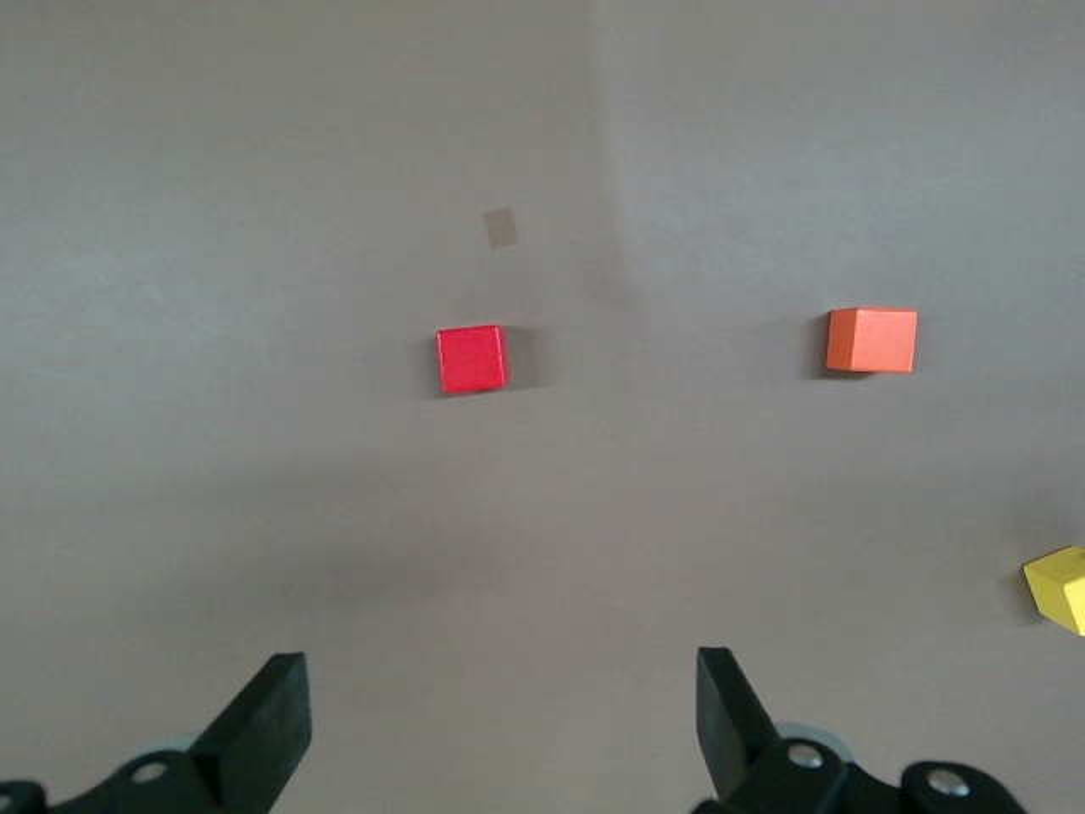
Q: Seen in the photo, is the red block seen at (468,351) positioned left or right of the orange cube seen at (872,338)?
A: Left.
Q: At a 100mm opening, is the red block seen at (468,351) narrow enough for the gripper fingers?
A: Yes.
